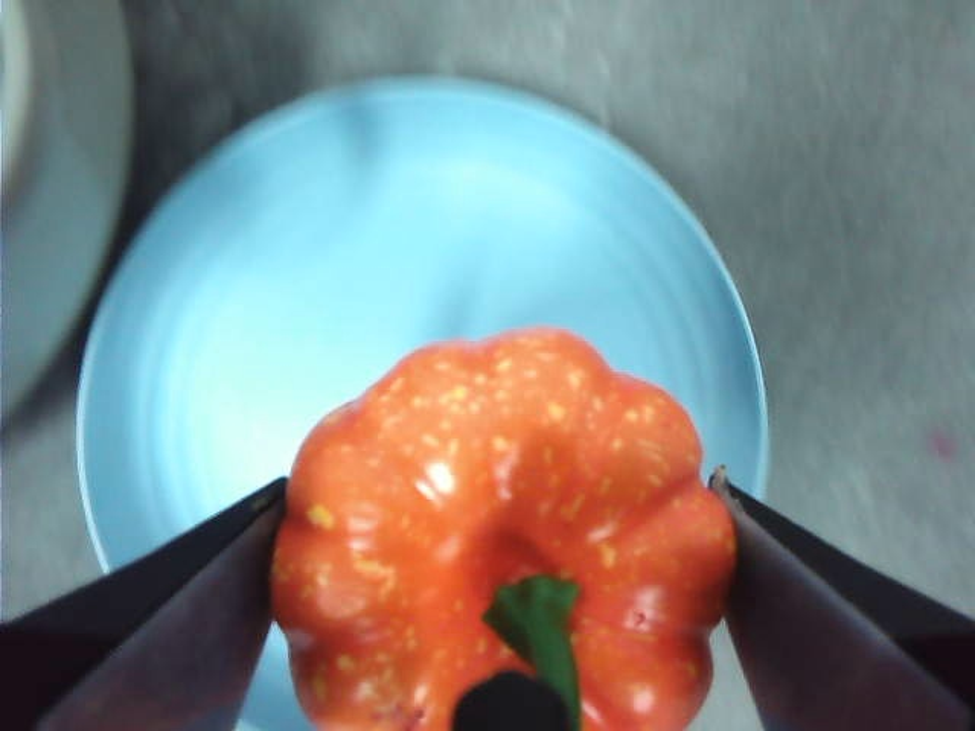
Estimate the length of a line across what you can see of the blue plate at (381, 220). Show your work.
Actual size ≈ 19.1 cm
Edges: (89, 342), (725, 269)
Apparent size = √((725 - 89)² + (342 - 269)²) = 640 px
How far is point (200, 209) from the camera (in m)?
0.21
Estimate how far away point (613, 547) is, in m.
0.10
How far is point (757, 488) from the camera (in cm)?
21.1
